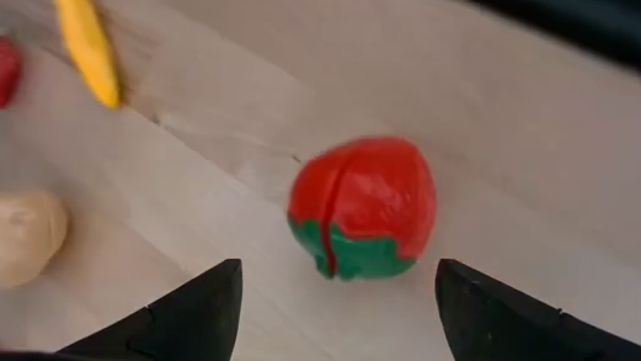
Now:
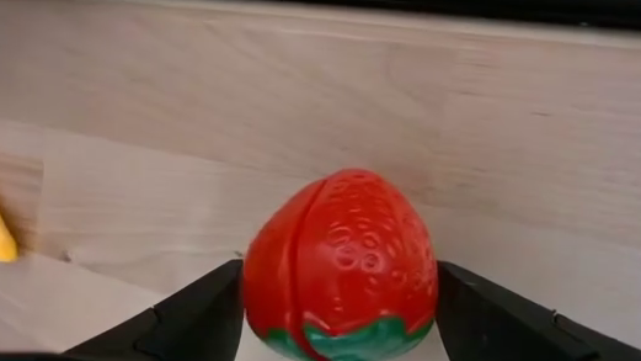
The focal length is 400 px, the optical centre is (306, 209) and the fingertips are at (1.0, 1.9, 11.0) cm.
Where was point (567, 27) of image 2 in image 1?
[620, 64]
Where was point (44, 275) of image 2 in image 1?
[134, 127]
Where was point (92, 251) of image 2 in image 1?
[179, 120]
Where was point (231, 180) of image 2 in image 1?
[311, 101]
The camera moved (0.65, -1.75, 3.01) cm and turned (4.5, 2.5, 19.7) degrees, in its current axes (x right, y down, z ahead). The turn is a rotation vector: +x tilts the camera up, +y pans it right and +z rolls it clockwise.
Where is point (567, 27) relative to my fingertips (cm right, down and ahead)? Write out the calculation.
Match in image 1: (620, 64)
Lens distortion: small
Without the rotation = (620, 64) rotated by (-4.5, -2.5, -19.7) degrees = (526, 14)
Disparity in x = 526 - 567 = -41 px
Pixels from centre = 526 - 306 = 220 px
Depth = (focal length * move right - pixels from centre * move ahead) / disparity = (400 * 0.65 - 220 * 3.01) / (-41) = (260 - 662.2) / (-41) = -402.2 / (-41) = 9.8 cm
Right of the camera = (x - centre x) * depth / focal length = (567 - 306) * 9.8 / 400 = 6.4 cm
Down from the camera = (y - centre y) * depth / focal length = (27 - 209) * 9.8 / 400 = -4.5 cm
Offset = (right, down, depth) - fingertips = (6.4, -4.5, 9.8) - (1.0, 1.9, 11.0) = (5.4, -6.4, -1.2) cm
Between the fingers? no
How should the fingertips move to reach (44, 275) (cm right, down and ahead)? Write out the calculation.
Match in image 1: (134, 127)
Lens distortion: small
Without the rotation = (134, 127) rotated by (-4.5, -2.5, -19.7) degrees = (102, 224)
Disparity in x = 102 - 44 = 58 px
Pixels from centre = 102 - 306 = -204 px
Depth = (focal length * move right - pixels from centre * move ahead) / disparity = (400 * 0.65 - (-204) * 3.01) / 58 = (260 - (-614.04)) / 58 = 874.04 / 58 = 15.1 cm
Right of the camera = (x - centre x) * depth / focal length = (44 - 306) * 15.1 / 400 = -9.9 cm
Down from the camera = (y - centre y) * depth / focal length = (275 - 209) * 15.1 / 400 = 2.5 cm
Offset = (right, down, depth) - fingertips = (-9.9, 2.5, 15.1) - (1.0, 1.9, 11.0) = (-10.9, 0.6, 4.1) cm
Between the fingers? no
